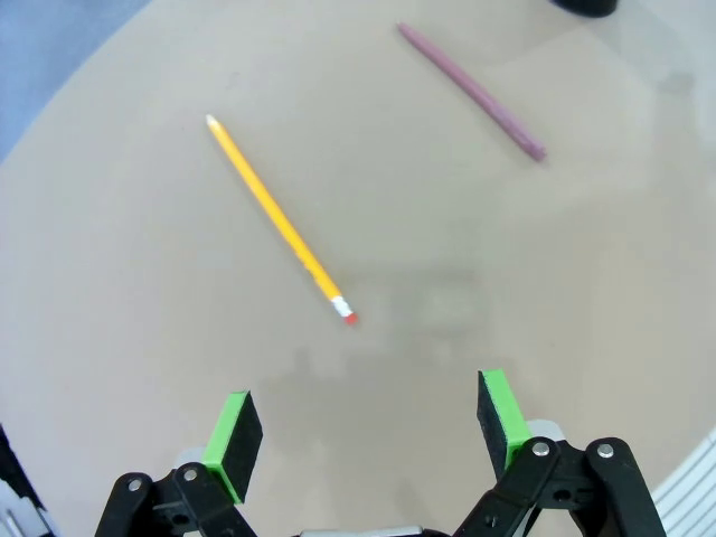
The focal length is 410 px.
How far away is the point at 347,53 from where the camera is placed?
26.2 cm

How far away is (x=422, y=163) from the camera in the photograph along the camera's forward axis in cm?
24.9

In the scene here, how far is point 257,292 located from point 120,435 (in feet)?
0.55

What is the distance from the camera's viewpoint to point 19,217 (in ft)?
0.98

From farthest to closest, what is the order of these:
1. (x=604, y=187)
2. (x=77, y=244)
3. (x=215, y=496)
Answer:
(x=77, y=244) → (x=604, y=187) → (x=215, y=496)

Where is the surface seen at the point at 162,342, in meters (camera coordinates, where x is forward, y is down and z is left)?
(0.264, 0.046, 0.141)

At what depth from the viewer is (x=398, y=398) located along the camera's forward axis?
0.24 metres

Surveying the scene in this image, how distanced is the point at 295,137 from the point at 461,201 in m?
0.12

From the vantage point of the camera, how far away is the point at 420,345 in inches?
9.51

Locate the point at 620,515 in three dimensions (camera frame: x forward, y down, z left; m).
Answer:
(0.067, 0.054, -0.059)

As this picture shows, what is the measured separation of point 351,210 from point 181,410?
0.18m

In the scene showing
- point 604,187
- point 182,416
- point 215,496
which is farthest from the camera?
point 182,416

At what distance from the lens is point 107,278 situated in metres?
0.28

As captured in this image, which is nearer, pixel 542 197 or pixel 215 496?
pixel 215 496

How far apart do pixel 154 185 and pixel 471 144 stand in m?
0.23

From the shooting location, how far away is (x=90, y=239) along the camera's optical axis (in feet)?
0.92

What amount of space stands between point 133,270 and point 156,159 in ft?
0.28

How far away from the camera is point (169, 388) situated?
0.26m

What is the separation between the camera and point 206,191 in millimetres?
268

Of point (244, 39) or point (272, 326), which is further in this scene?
point (244, 39)

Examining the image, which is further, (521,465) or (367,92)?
(367,92)

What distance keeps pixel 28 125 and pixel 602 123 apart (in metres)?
0.53

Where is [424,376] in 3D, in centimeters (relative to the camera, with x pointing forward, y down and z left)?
(24.0, 6.0, -3.9)
